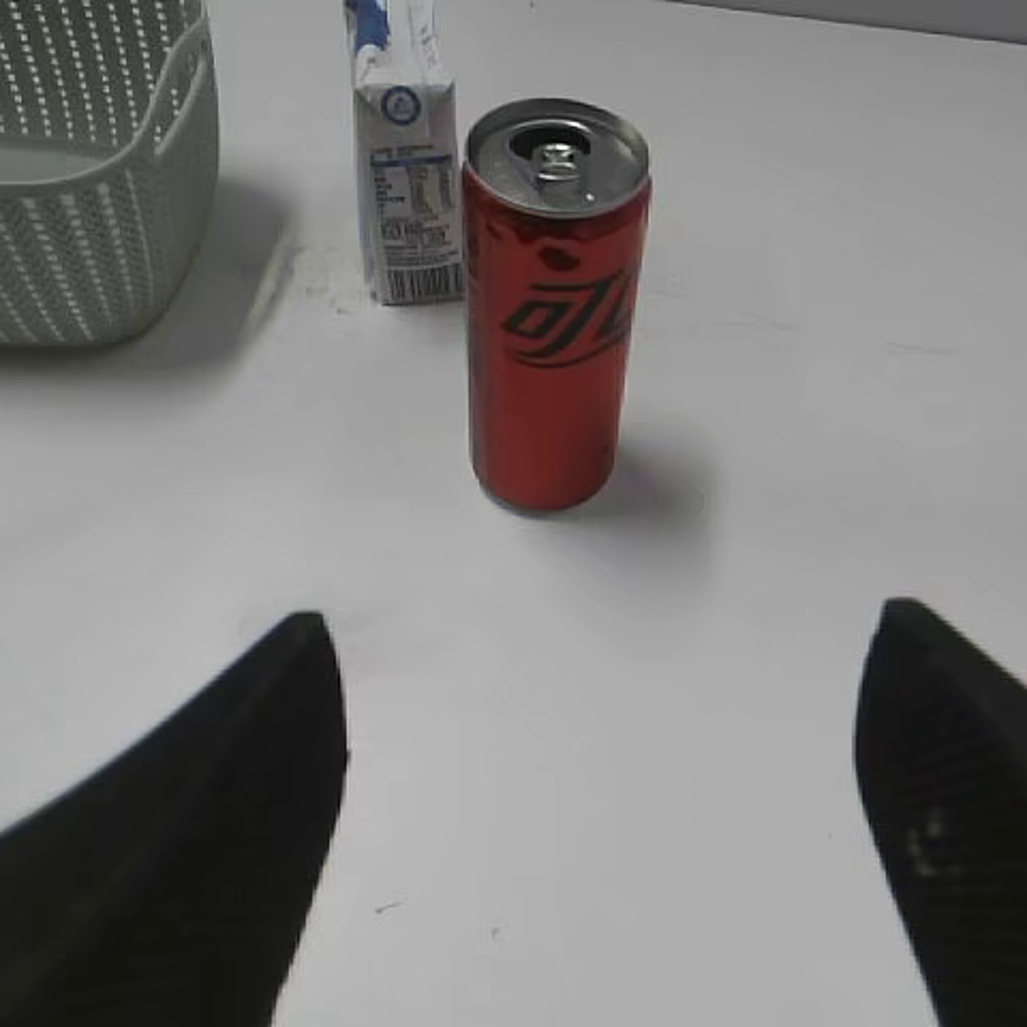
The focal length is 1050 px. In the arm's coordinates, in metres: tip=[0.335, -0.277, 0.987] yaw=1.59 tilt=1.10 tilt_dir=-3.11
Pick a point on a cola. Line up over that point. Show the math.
Cola: at (555, 300)
Where the gripper would land: below the picture
Gap right in the picture: about -0.014 m
Gap up in the picture: about 0.169 m
Picture right, in the arm's axes = (cos(yaw), sin(yaw)) = (cos(1.59), sin(1.59)) = (-0.019, 1.000)
Picture up, in the arm's axes = (-sin(yaw), cos(yaw)) = (-1.000, -0.019)
Move = gap right * picture right + gap up * picture up = -0.014 * (-0.019, 1.000) + 0.169 * (-1.000, -0.019) = (-0.169, -0.017) m
Target = tip + move = (0.335, -0.277) + (-0.169, -0.017) = (0.166, -0.294) m
Distance to move = sqrt((-0.169)^2 + (-0.017)^2) = 0.170 m
Already lined up (within 0.02 m)? 0.170 >= 0.02, so no
